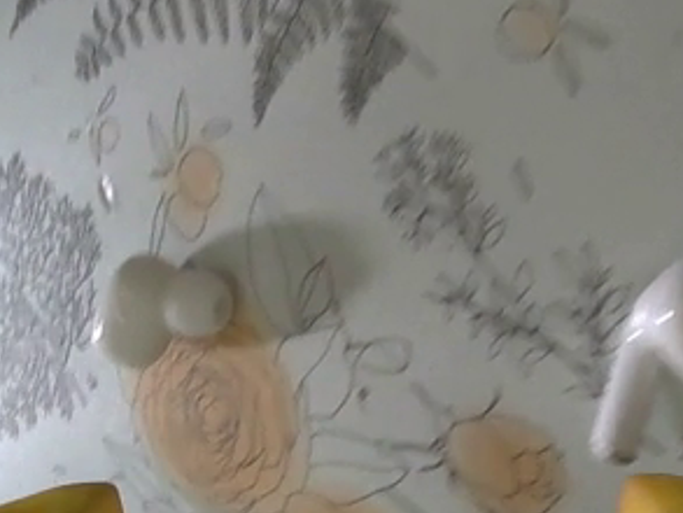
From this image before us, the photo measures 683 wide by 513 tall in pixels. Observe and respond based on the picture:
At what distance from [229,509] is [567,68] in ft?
0.333

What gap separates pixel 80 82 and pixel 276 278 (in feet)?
0.195

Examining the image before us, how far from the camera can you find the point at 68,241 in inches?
7.40

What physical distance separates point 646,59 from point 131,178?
0.099 metres

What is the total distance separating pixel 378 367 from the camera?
0.151 m

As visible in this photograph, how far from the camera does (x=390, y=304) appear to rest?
148 mm

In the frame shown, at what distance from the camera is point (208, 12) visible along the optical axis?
160 mm

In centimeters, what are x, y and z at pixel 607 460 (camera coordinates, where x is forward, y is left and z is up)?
(13.1, -3.8, -2.9)

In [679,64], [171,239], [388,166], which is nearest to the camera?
[679,64]

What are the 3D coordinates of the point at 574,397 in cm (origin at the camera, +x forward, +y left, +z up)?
(13.3, -3.4, -2.0)

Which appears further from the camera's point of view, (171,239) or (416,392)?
(171,239)

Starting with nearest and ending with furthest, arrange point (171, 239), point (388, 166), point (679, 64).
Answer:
point (679, 64) → point (388, 166) → point (171, 239)

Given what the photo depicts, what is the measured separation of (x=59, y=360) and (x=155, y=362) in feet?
0.093

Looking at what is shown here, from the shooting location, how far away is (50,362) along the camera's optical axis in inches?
7.73

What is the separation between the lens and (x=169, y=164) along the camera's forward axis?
170 mm

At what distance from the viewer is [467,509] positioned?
145 millimetres

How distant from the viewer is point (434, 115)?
13.8cm

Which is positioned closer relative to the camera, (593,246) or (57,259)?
(593,246)

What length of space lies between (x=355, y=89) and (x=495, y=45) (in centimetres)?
2.5

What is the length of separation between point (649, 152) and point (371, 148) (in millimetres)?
44

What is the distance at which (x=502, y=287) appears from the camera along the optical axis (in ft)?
0.448

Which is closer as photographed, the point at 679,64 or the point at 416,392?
the point at 679,64

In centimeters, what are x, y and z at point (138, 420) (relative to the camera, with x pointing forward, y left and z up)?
(18.4, 4.0, -3.2)
